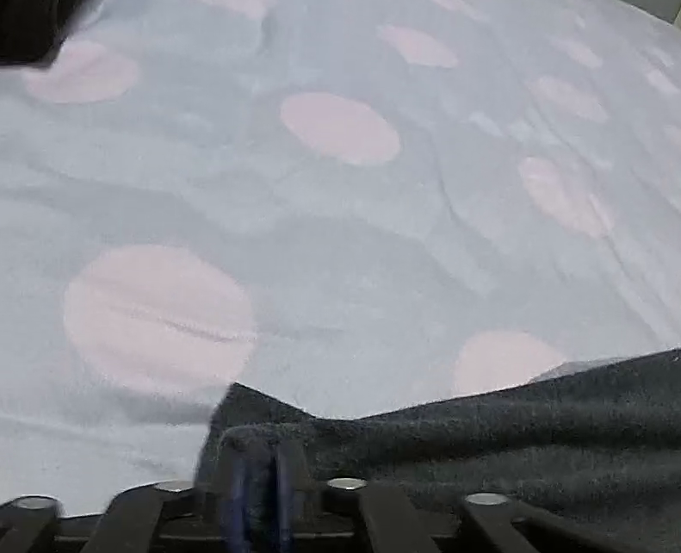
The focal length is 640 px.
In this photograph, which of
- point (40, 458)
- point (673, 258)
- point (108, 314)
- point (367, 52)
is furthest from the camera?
point (367, 52)

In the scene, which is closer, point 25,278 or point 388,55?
point 25,278

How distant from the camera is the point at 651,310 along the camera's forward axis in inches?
13.13

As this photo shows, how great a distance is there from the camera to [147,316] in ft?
0.753

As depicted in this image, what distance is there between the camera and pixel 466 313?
0.285 m

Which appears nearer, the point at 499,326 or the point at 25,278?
the point at 25,278

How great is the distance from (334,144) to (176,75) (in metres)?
0.106

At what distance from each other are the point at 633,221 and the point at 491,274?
161 mm

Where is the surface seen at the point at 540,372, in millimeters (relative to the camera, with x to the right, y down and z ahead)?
(89, 42, 272)

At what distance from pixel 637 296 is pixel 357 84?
0.224m

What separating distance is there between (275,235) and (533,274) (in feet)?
0.446

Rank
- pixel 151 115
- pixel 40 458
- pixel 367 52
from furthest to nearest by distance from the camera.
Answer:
1. pixel 367 52
2. pixel 151 115
3. pixel 40 458

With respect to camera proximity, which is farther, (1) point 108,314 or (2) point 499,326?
(2) point 499,326

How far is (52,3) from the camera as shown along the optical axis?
32.3 centimetres

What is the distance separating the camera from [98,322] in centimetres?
22.1

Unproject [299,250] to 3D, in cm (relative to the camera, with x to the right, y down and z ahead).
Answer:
(-1.8, -1.2, 28.1)

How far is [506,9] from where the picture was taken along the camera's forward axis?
2.294ft

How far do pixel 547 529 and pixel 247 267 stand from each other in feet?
0.631

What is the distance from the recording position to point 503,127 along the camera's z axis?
435 mm

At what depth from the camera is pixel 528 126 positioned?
0.454m

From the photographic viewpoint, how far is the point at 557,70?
1.911 feet

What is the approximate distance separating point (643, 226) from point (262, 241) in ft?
0.898

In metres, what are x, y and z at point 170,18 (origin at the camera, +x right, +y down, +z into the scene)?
(-0.118, -0.186, 0.419)
